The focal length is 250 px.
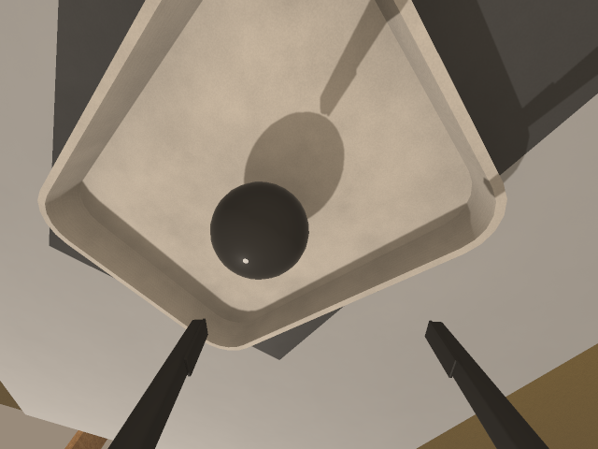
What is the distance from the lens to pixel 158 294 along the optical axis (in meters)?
0.214

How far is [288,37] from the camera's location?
12.5 centimetres

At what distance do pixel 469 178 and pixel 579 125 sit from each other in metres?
0.054

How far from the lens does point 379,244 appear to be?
7.08 inches

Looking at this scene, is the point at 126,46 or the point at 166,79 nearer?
the point at 126,46

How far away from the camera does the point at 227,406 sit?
0.362 meters

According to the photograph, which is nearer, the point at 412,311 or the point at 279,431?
the point at 412,311

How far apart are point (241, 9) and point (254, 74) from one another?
0.027 m

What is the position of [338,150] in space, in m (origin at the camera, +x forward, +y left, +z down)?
(0.150, -0.024, -0.045)

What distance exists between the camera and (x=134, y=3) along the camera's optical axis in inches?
5.06

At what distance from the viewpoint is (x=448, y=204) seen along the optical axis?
15.7cm

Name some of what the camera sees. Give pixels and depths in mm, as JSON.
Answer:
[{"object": "ball", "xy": [259, 230], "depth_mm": 123}, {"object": "tray", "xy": [289, 123], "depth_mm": 146}]

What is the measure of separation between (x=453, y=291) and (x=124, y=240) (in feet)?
0.907

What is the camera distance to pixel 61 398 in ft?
1.438

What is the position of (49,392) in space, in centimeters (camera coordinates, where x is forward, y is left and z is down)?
(43.2, 43.4, 29.3)

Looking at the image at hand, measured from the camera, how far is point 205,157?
6.45 inches

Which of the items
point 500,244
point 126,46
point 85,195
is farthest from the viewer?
point 85,195

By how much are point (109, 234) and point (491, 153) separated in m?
0.282
